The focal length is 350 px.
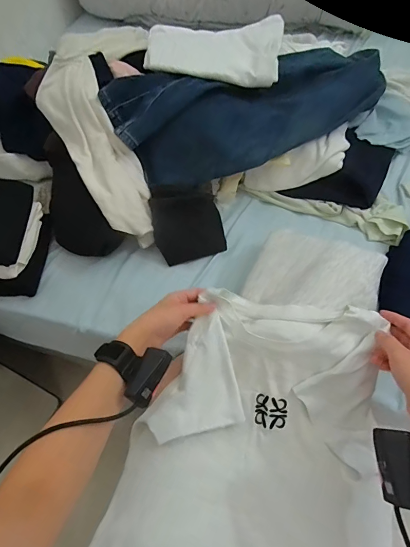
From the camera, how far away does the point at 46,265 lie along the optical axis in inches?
27.68

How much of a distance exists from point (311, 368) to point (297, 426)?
0.276 ft

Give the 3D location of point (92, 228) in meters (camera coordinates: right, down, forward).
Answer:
(-0.218, -0.087, 0.685)

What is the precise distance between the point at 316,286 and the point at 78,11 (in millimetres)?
1346

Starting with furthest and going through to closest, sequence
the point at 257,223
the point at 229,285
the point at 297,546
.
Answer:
the point at 257,223
the point at 229,285
the point at 297,546

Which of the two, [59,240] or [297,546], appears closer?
[297,546]

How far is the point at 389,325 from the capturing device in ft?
1.56

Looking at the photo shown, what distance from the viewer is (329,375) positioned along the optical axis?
48.5 cm

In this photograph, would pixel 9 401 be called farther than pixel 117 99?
Yes

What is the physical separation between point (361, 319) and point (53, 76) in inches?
27.30

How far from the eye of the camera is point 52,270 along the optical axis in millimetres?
702

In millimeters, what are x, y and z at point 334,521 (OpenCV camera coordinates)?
(160, 307, 439)

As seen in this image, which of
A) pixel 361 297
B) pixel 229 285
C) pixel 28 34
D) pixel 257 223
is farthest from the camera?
pixel 28 34

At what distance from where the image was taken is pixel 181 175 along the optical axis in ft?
2.23

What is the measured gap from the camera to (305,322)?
1.613ft

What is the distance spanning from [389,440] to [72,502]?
12.73 inches

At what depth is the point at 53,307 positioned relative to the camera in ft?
2.23

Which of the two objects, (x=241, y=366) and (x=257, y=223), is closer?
(x=241, y=366)

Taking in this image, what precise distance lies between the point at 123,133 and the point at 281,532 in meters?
0.65

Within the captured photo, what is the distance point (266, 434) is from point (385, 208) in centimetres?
49.3

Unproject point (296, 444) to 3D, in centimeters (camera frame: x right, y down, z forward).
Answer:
(12.6, 23.7, 49.0)

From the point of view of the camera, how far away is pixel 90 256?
0.71 m

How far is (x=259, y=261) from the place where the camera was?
23.48 inches
